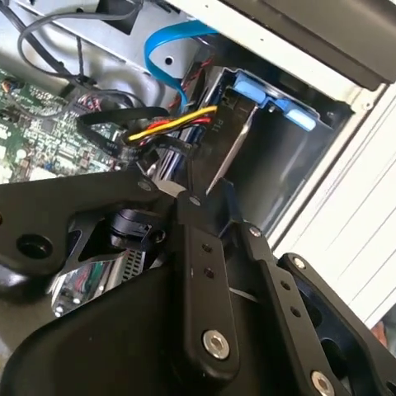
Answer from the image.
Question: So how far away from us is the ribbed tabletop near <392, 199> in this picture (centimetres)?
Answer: 38.2 cm

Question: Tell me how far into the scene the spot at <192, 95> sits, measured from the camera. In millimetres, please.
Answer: 207 mm

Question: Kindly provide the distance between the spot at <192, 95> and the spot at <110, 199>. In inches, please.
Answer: 5.1 in

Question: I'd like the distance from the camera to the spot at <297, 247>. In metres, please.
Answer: 0.401 m

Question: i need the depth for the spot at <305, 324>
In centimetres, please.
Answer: 8.0 cm

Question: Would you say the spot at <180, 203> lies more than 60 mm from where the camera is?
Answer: Yes

